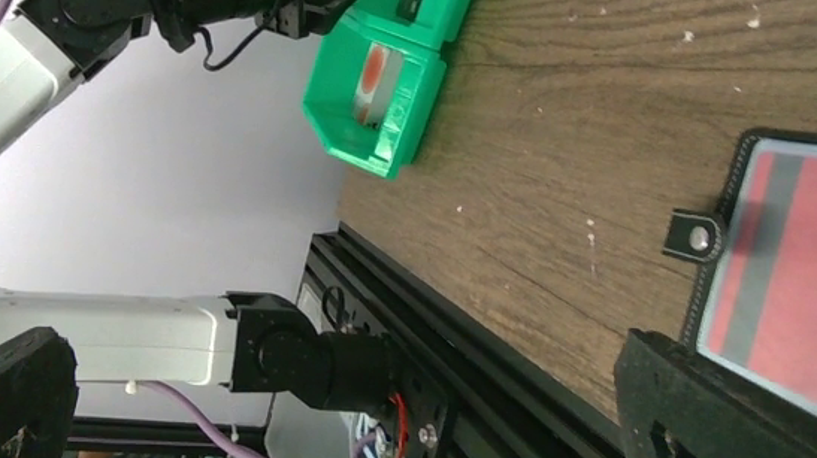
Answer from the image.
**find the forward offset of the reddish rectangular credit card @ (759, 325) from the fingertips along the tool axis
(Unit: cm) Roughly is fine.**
11 cm

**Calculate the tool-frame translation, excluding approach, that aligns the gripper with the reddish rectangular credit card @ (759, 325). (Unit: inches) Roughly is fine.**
right by 6 in / down by 3 in

